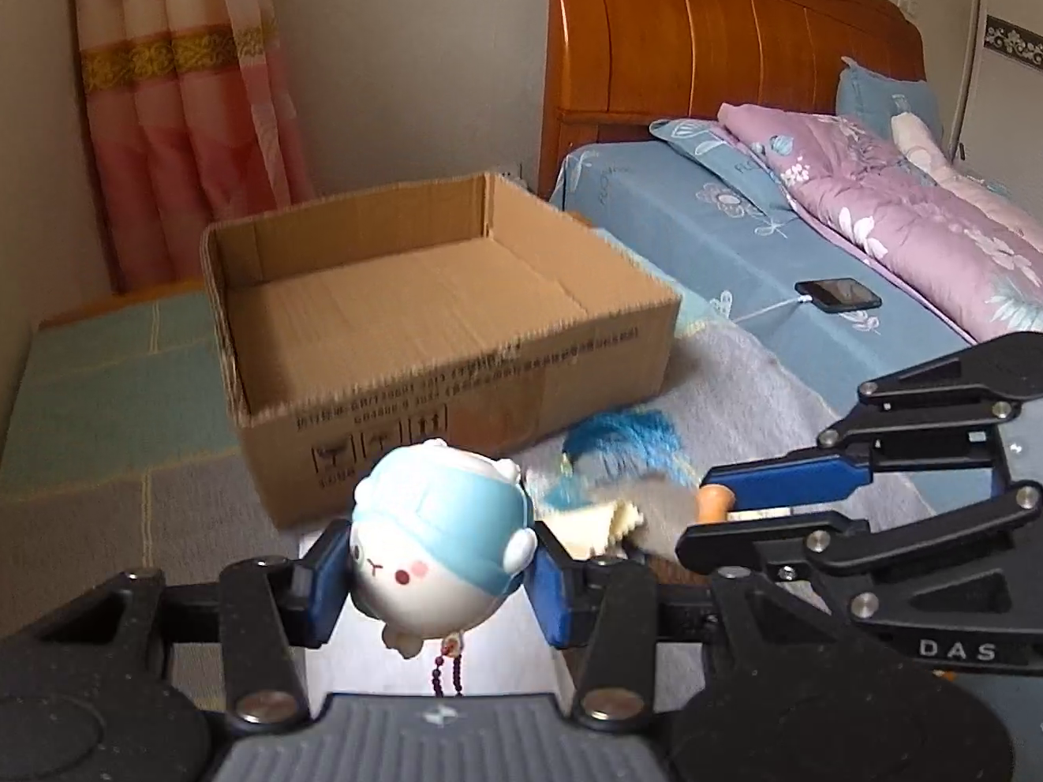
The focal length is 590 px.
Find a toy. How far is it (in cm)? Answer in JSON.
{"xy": [444, 539], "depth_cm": 12.2}
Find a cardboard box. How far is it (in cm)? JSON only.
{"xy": [457, 311], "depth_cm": 42.2}
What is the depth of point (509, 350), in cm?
28.2
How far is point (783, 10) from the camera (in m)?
1.178
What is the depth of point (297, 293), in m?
0.451
